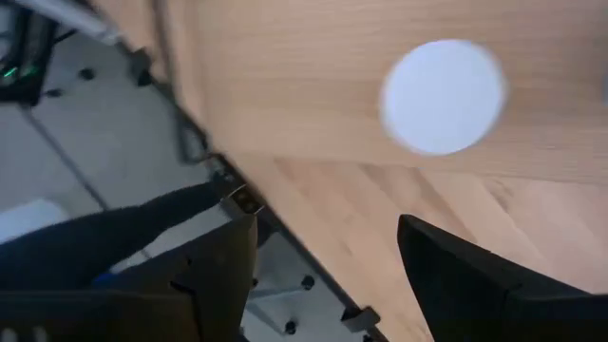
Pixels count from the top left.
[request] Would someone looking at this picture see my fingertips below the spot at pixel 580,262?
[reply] no
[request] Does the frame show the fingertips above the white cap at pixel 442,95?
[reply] no
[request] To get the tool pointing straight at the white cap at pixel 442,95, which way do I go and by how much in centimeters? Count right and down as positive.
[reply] 4.4, -4.2
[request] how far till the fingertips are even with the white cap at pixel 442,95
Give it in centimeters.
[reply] 2.6
